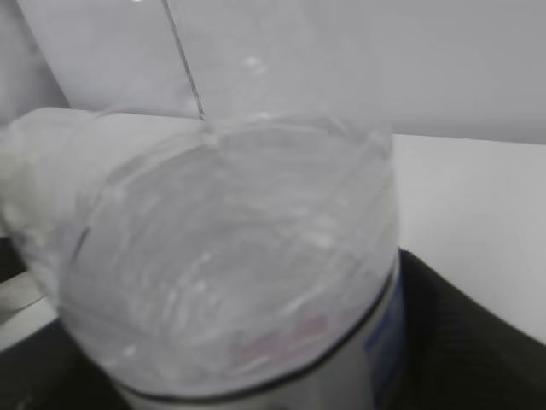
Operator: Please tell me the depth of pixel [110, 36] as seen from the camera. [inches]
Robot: Approximately 20.8 in
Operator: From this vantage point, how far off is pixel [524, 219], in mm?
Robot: Approximately 242 mm
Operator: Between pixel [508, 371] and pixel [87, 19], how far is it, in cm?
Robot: Approximately 59.6 cm
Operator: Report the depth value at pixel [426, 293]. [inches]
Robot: Approximately 3.7 in
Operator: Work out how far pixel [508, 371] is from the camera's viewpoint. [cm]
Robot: Approximately 6.6 cm
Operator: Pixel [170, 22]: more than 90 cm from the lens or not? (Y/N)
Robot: N
